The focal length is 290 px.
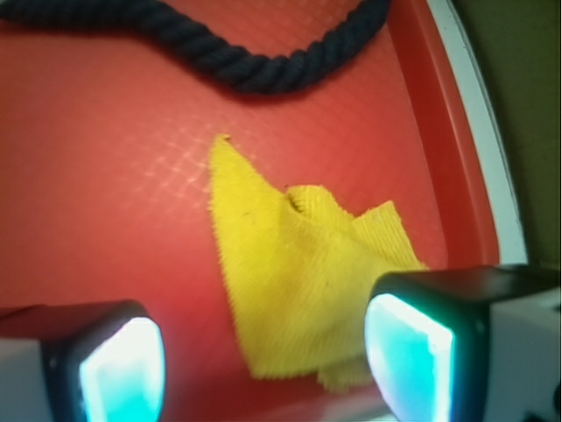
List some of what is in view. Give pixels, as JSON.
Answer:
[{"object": "rope", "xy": [219, 45]}, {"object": "yellow cloth", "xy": [299, 272]}]

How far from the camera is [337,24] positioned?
0.148 m

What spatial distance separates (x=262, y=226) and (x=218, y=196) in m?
0.023

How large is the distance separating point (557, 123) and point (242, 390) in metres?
0.209

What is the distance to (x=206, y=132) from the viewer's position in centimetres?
13.3

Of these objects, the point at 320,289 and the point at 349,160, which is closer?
the point at 320,289

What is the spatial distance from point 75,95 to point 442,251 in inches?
7.59

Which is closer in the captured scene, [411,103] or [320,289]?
[320,289]

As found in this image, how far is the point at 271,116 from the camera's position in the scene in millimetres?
138

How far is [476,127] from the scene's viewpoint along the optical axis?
162 millimetres

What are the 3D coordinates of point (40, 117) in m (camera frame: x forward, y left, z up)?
(0.120, 0.100, 0.043)

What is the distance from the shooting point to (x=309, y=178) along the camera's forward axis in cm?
13.9

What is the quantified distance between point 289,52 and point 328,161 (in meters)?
0.059

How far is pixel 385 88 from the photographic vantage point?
5.89 inches

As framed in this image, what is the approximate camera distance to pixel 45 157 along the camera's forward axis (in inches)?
4.70

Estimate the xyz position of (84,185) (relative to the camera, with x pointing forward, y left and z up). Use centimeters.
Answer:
(12.2, 7.9, 1.3)

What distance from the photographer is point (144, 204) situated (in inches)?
4.94
